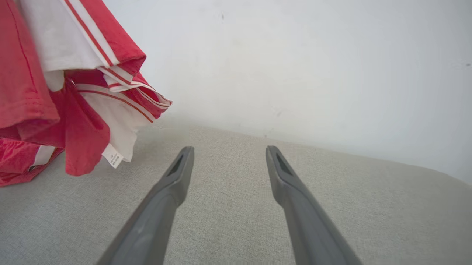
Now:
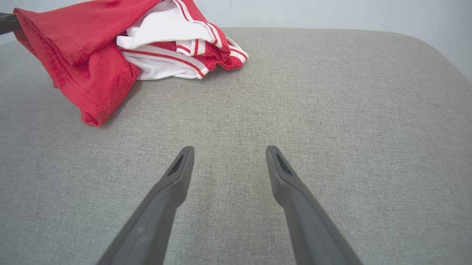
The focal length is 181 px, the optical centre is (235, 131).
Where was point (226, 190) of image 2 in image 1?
out of view
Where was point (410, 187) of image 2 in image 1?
out of view
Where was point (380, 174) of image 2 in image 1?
out of view
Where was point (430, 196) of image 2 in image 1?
out of view
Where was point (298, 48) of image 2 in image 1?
[352, 190]
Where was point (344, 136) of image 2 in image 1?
out of view
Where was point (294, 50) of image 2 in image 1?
[348, 192]
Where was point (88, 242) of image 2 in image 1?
out of view
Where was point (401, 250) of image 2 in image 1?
out of view
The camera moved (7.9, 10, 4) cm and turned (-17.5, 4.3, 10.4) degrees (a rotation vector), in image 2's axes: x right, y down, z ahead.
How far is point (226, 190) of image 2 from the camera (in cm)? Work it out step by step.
In image 1: out of view, so can't triangulate
Depth: about 15.9 cm
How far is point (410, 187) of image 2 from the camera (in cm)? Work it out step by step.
In image 1: out of view, so can't triangulate
Depth: about 15.5 cm
